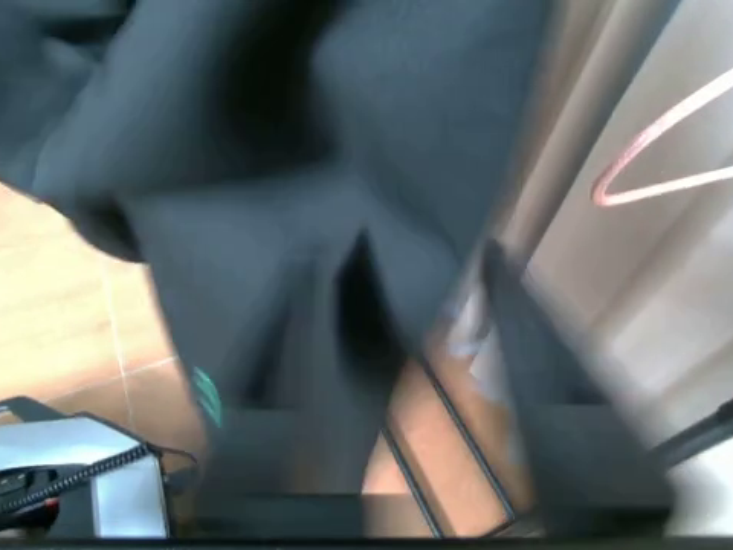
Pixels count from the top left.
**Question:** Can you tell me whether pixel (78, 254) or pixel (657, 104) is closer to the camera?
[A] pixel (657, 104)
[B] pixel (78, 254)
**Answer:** [A]

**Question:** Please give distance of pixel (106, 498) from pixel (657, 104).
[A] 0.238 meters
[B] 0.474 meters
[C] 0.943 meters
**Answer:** [C]

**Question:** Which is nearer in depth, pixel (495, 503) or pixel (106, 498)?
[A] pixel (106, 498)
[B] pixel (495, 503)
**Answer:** [A]

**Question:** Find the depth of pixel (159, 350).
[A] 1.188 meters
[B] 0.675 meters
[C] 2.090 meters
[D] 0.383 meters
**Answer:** [A]

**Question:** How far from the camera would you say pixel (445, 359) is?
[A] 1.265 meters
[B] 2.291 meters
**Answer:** [A]

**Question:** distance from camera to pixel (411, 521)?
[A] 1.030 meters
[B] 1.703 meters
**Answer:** [A]

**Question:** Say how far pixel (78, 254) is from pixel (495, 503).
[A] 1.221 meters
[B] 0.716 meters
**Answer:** [A]

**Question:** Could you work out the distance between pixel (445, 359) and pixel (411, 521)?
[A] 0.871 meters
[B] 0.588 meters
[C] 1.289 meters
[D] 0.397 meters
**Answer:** [D]

